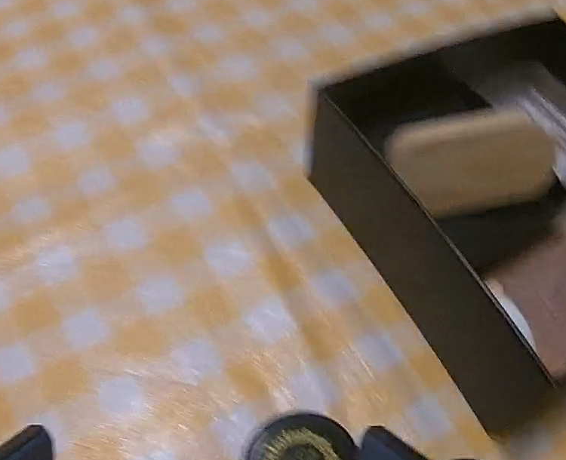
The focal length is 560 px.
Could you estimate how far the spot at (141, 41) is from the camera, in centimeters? 35.8 cm
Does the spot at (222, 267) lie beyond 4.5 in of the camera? Yes
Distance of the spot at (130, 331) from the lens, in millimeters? 254 mm
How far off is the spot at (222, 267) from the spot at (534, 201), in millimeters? 168 mm
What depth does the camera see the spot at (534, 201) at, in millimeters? 278 mm
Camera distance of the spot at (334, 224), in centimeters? 30.0 cm
